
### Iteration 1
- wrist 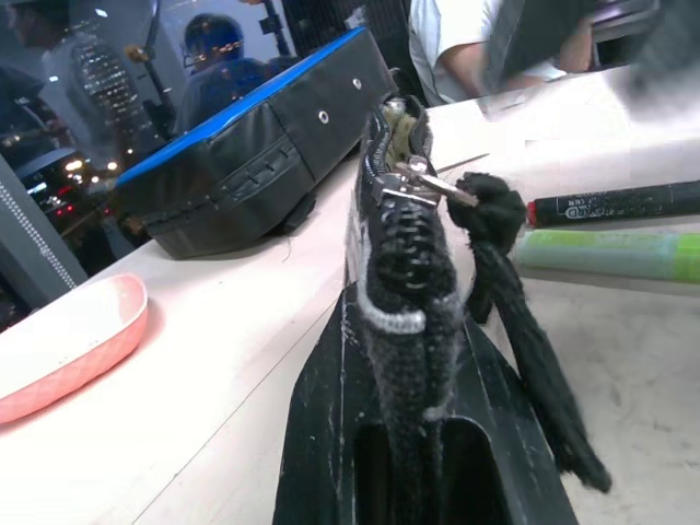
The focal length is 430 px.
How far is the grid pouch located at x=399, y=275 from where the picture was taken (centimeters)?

Roughly 5.8 cm from the viewpoint.

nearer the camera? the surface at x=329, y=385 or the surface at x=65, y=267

Looks like the surface at x=329, y=385.

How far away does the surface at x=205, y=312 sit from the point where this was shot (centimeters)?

The camera is 37.5 cm from the surface at x=205, y=312.

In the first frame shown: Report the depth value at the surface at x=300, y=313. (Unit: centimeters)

The surface at x=300, y=313 sits about 31.5 cm away.


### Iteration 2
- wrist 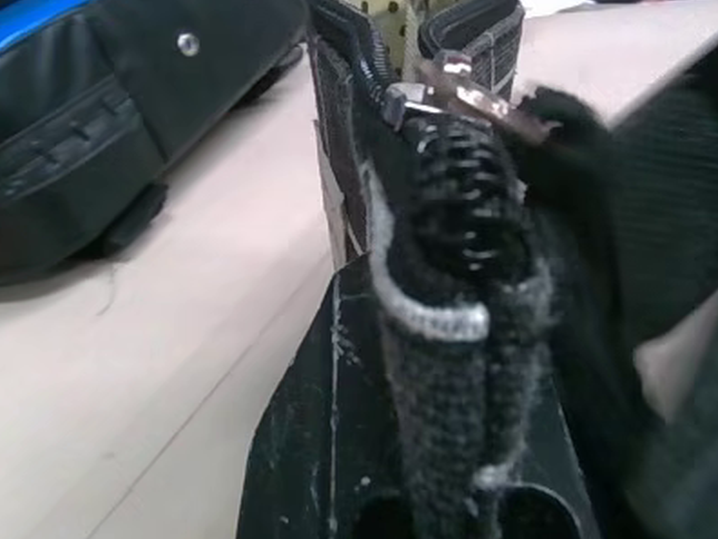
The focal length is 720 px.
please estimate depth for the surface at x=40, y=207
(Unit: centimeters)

36.3 cm, roughly.

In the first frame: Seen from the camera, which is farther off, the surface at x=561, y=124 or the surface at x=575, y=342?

That would be the surface at x=561, y=124.

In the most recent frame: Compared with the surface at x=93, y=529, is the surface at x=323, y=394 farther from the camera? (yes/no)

no

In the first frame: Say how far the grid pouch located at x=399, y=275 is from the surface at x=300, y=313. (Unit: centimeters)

About 26.3 cm, straight-line.

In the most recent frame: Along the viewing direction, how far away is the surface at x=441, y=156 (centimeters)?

6.1 cm.

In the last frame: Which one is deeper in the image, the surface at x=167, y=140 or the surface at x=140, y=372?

The surface at x=167, y=140 sits farther back.

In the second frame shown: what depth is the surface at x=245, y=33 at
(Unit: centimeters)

50.0 cm from the camera.

